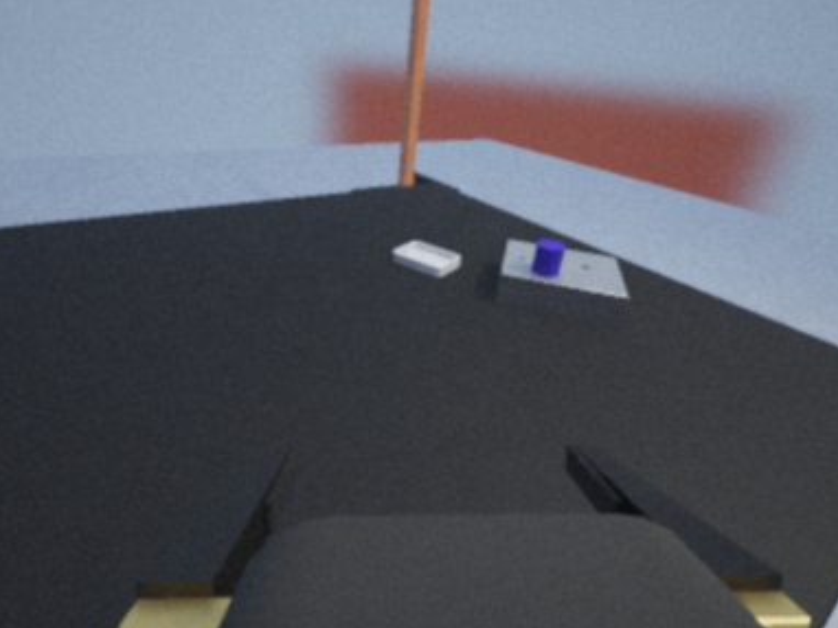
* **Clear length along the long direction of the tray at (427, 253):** 6 cm
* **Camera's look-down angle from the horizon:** 30°
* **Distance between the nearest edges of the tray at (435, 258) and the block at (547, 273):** 5 cm
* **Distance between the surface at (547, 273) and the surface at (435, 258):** 15 cm
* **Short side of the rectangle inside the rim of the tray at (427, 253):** 5 cm
